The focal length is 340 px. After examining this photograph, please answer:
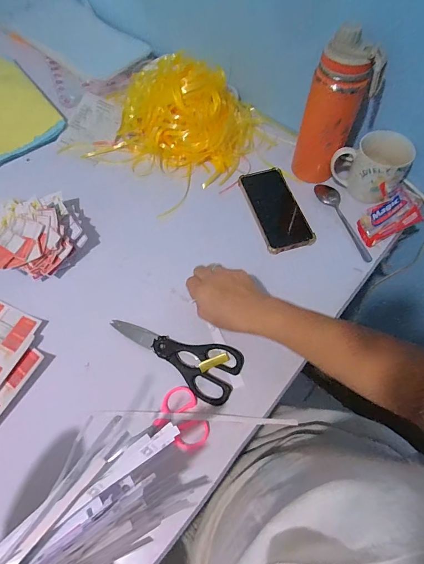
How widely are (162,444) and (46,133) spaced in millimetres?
643

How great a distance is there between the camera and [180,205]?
0.614 metres

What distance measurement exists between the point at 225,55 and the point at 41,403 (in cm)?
77.2

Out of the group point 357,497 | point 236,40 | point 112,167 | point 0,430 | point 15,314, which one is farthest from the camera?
point 236,40

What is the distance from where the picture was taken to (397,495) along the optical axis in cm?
23.0

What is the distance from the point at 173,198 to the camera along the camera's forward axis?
2.026 ft

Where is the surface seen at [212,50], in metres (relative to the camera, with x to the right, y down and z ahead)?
(0.001, -0.519, 0.762)

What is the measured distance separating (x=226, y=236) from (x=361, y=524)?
0.446m

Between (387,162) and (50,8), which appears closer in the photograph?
(387,162)

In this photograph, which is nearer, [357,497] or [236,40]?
[357,497]

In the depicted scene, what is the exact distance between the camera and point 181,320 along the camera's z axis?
50.0 cm

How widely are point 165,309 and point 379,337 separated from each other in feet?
0.946

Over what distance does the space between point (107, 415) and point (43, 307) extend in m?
0.191

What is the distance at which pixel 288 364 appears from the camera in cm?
45.5

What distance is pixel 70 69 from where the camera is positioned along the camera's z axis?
30.16 inches

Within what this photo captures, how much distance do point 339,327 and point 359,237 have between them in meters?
0.224

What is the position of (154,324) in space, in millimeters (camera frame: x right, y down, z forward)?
(-84, 63, 497)

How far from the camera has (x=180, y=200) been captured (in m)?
0.617

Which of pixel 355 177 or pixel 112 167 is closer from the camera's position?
pixel 355 177

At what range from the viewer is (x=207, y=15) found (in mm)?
718

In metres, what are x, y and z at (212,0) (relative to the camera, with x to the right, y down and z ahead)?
(0.001, -0.576, 0.696)

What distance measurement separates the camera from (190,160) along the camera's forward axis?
63.8cm

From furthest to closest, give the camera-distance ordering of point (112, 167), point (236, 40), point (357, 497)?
point (236, 40) > point (112, 167) > point (357, 497)
